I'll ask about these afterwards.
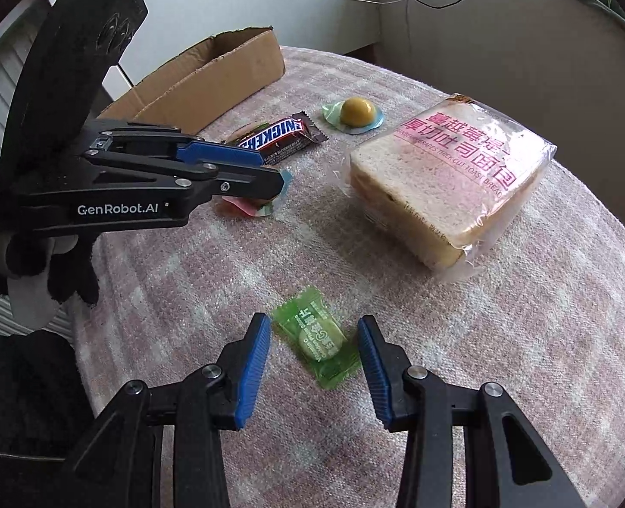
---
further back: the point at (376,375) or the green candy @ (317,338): the green candy @ (317,338)
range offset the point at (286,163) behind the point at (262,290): 4.2 centimeters
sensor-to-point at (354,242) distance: 14.8 centimeters
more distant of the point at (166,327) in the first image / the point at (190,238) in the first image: the point at (190,238) in the first image
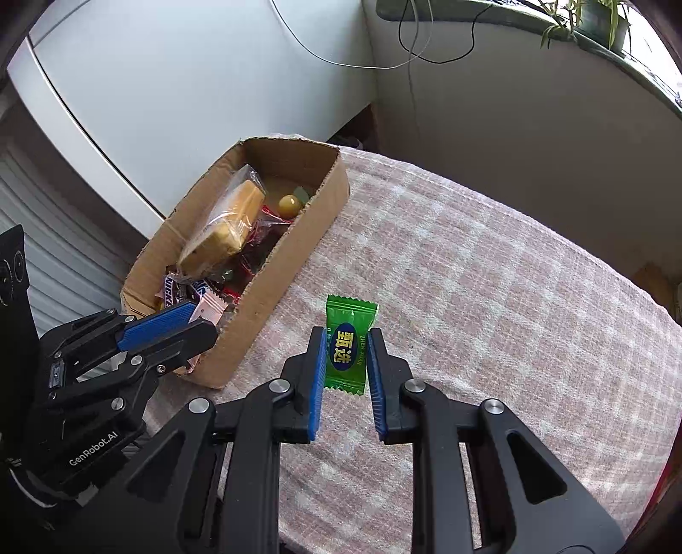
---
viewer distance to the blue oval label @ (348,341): 11.8 centimeters
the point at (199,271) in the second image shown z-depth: 22.4 centimeters
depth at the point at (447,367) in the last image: 19.7 centimeters
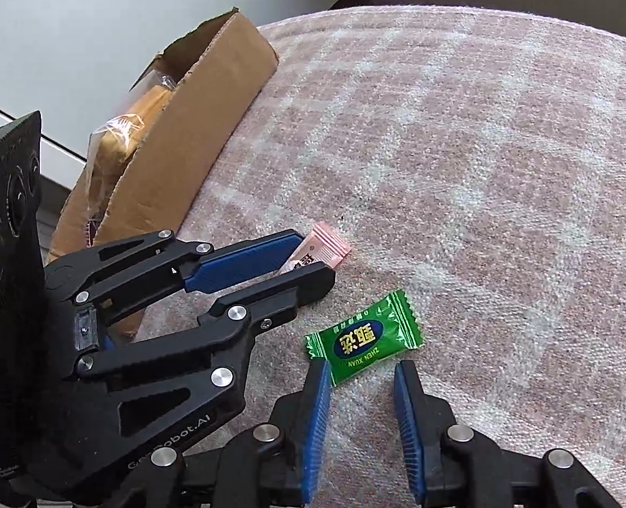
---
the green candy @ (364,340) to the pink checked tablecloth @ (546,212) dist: 9.1 centimeters
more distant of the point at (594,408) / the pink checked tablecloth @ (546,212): the pink checked tablecloth @ (546,212)
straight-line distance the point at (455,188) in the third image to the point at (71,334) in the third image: 16.8 centimeters
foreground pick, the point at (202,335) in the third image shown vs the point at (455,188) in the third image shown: the point at (202,335) in the third image shown
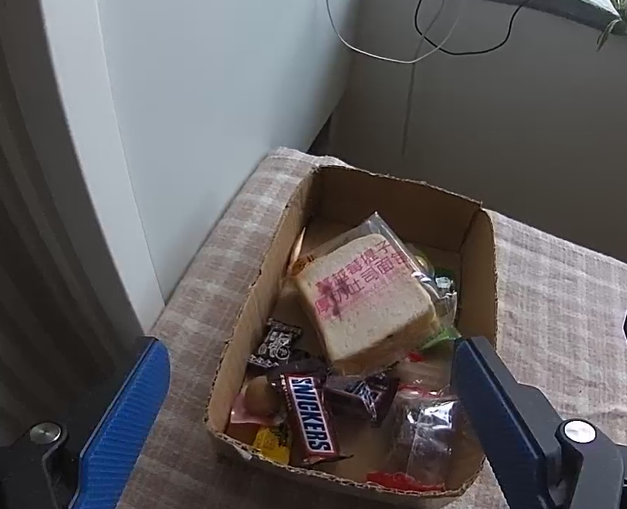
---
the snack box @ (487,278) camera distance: 33.6 centimeters
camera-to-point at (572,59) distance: 62.2 centimeters
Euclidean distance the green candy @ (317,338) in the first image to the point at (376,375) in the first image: 4.7 centimeters
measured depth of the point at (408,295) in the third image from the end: 23.2 centimeters
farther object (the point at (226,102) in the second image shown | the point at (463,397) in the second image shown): the point at (226,102) in the second image shown
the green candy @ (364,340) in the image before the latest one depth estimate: 12.6 centimeters
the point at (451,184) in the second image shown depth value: 28.2 centimeters
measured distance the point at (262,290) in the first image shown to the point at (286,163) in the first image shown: 9.7 centimeters
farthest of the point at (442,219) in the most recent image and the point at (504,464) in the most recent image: the point at (442,219) in the most recent image
